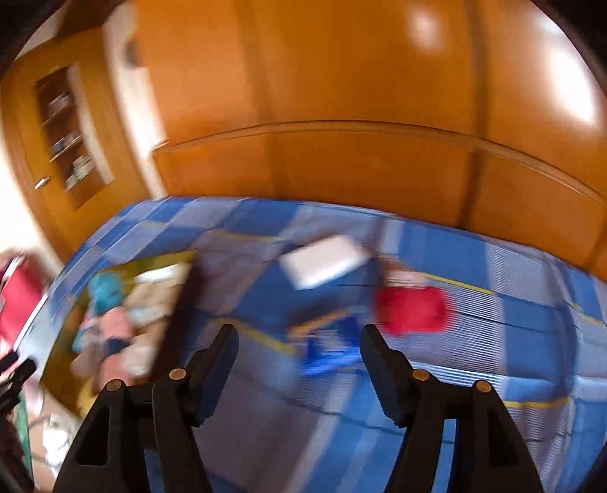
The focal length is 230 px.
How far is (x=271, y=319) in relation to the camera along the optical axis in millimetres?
265

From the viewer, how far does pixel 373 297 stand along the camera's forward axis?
0.26 metres

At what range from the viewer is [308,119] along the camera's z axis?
14.01 inches

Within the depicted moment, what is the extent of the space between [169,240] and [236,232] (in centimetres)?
17.4

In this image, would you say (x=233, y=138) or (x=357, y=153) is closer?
(x=357, y=153)

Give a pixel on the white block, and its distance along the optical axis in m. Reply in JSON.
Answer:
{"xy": [324, 260], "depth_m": 0.300}

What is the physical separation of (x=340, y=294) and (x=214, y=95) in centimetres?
47.4

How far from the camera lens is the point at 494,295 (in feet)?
0.75

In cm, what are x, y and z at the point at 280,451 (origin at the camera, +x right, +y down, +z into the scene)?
(-1.6, 16.4, 15.7)

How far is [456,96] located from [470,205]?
0.19 meters

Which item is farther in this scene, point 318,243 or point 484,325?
point 318,243

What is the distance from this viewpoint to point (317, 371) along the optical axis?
0.648 ft

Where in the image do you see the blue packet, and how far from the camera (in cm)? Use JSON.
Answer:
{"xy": [330, 354], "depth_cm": 19.4}

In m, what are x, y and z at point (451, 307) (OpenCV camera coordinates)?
(0.181, 0.050, 0.230)

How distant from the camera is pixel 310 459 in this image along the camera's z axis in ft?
0.49

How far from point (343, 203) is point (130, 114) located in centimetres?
184.3

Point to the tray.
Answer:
[68,360]

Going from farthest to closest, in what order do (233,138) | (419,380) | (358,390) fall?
1. (233,138)
2. (358,390)
3. (419,380)

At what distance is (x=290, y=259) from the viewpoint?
306mm

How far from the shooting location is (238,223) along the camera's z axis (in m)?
0.44
